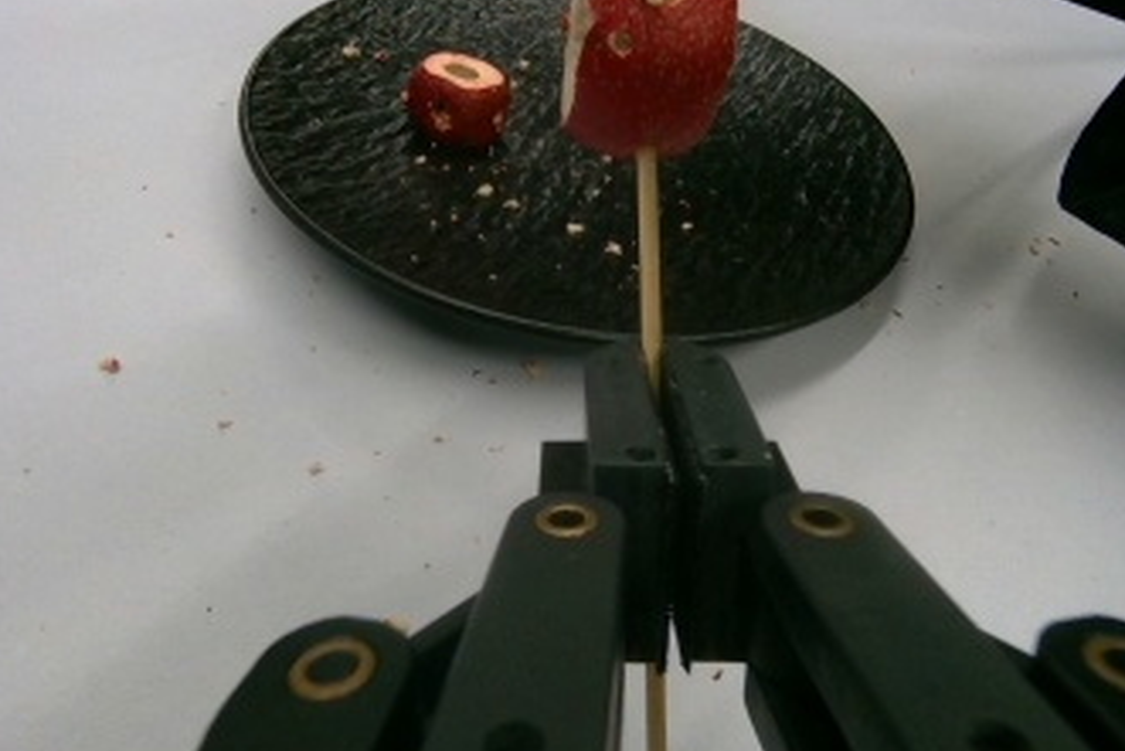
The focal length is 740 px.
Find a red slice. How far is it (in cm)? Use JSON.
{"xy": [457, 93], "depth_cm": 21.6}
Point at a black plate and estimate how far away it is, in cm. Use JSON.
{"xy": [786, 198], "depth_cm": 23.5}
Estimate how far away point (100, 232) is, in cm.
19.6
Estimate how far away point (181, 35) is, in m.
0.272
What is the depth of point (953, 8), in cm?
42.3
